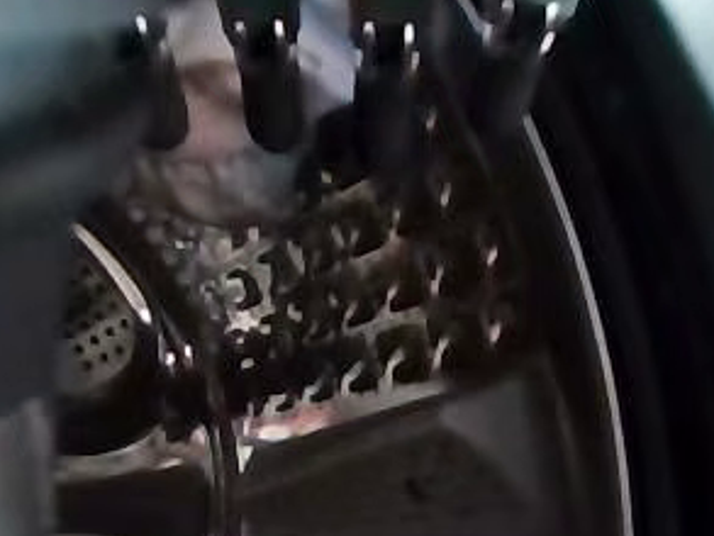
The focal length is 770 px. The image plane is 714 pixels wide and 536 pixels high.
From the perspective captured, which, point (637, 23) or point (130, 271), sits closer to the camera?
point (637, 23)

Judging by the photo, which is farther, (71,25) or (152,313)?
(152,313)

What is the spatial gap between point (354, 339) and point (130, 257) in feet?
0.61

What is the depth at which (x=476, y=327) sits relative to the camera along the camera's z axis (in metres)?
0.36

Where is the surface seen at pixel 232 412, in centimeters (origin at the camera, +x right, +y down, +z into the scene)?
(-8.4, 9.9, 51.0)

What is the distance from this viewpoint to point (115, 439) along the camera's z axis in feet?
1.73

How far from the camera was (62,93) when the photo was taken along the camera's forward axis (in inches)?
2.35

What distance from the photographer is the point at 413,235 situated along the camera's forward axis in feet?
1.31

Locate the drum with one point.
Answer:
[371,449]

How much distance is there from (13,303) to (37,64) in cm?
2.1

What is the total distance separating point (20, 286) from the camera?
0.213 feet

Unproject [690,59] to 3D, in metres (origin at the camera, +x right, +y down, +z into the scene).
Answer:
(0.073, -0.045, 0.184)

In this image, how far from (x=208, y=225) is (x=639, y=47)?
0.974ft

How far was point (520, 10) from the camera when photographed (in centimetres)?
12.9

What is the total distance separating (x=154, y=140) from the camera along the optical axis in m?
0.21

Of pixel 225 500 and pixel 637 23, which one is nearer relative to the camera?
pixel 637 23

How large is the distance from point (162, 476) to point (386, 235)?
24.8 centimetres

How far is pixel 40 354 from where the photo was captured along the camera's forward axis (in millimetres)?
71
